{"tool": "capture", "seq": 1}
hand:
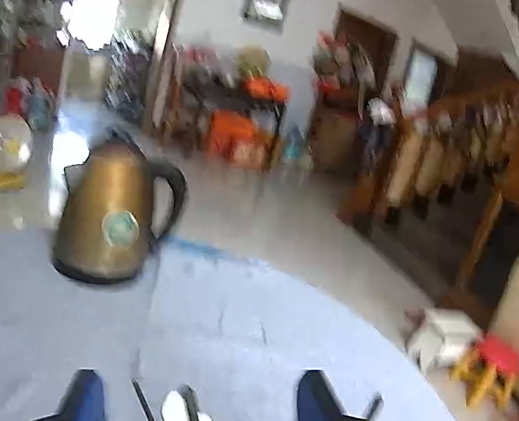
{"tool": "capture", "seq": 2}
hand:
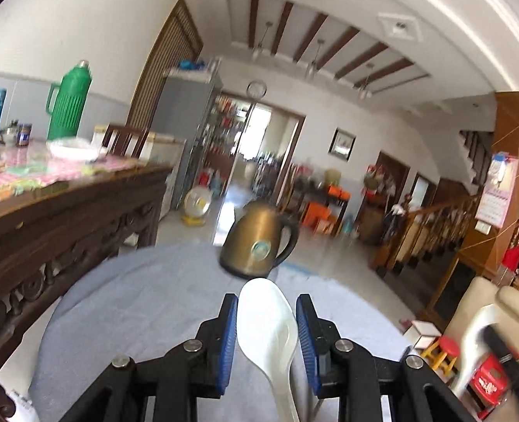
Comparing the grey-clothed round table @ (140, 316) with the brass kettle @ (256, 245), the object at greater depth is the brass kettle.
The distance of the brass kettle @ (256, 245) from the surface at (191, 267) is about 0.19 m.
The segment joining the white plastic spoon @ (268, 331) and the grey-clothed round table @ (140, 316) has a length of 0.37 m.
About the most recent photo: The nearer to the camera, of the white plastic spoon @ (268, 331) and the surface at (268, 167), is the white plastic spoon @ (268, 331).
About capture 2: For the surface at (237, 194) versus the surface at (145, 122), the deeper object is the surface at (237, 194).
